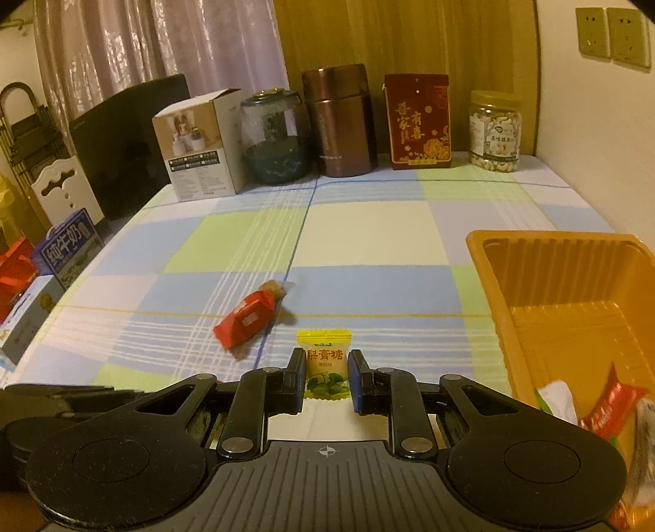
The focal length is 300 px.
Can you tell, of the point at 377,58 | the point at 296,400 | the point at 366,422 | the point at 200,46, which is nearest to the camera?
the point at 296,400

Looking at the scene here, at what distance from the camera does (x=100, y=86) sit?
110.5cm

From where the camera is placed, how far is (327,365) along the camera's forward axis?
13.7cm

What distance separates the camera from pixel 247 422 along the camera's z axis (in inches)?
2.57

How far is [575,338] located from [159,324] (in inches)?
16.08

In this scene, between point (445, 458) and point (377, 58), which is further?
point (377, 58)

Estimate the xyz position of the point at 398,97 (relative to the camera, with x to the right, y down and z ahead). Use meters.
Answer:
(0.114, -0.295, 0.411)

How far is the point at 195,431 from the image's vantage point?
6.5 cm

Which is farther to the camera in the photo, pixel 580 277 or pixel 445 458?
pixel 580 277

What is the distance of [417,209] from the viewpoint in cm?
39.1

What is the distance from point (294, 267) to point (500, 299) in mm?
224

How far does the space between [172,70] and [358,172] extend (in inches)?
53.34

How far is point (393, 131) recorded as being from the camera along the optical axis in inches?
17.77

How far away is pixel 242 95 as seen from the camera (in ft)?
1.62

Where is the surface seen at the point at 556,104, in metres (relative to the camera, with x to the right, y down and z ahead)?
(0.433, -0.338, 0.376)

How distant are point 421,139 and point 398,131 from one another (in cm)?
4.2

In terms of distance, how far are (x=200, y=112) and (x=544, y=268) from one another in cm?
51.8

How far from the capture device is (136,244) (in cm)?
44.7

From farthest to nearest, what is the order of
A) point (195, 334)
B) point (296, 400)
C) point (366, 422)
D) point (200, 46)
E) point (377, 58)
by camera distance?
point (200, 46), point (377, 58), point (195, 334), point (366, 422), point (296, 400)

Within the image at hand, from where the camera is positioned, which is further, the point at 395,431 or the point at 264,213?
the point at 264,213

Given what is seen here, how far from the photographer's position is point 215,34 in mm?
1007

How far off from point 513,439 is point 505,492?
1.7 centimetres

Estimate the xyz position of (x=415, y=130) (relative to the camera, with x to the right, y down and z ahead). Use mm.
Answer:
(147, -252, 445)
